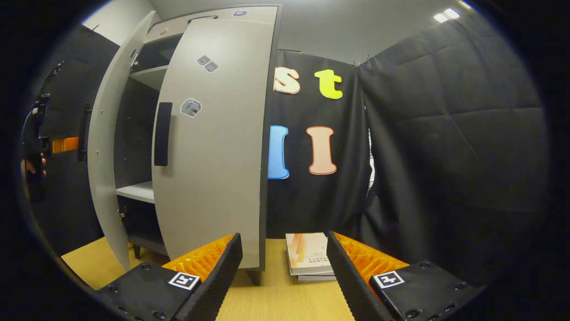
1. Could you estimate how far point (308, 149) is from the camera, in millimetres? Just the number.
995
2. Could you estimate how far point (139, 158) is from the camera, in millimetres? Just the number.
530
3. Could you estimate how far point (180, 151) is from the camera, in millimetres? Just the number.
359
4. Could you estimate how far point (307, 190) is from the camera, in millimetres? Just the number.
983
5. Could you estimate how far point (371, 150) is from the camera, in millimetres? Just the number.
1022
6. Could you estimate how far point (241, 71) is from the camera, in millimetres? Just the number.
374
